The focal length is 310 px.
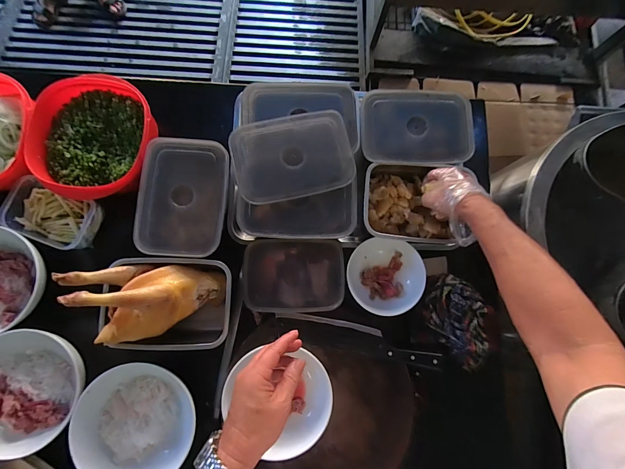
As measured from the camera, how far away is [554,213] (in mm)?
647

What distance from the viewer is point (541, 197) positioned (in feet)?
1.839

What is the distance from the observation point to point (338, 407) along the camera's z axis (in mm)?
561

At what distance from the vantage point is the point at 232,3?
145.1 cm

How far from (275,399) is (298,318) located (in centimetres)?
21.7

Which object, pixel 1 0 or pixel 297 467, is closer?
pixel 297 467

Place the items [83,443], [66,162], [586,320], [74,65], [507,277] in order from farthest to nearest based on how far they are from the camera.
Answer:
[74,65]
[66,162]
[83,443]
[507,277]
[586,320]

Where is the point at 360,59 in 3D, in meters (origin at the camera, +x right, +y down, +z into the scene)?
(0.226, -0.824, 1.444)

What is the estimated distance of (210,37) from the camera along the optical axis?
141.5 cm

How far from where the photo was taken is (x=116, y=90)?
582mm

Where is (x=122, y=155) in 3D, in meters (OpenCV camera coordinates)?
(-0.364, -0.151, 0.589)

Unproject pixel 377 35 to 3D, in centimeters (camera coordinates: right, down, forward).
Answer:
(27.0, -83.2, 128.4)

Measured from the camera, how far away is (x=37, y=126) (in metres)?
0.557

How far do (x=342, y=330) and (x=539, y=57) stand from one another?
5.209 feet

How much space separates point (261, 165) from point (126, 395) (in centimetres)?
46.5

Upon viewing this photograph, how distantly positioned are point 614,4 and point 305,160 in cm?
161.0

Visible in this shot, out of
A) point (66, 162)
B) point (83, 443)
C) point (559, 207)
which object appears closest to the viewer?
point (83, 443)

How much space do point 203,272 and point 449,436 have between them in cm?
56.7

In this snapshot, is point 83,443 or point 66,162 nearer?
point 83,443

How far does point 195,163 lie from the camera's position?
56.6cm

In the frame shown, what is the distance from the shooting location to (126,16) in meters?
1.397

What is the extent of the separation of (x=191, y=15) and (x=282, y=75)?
51.5 cm

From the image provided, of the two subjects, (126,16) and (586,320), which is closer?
(586,320)
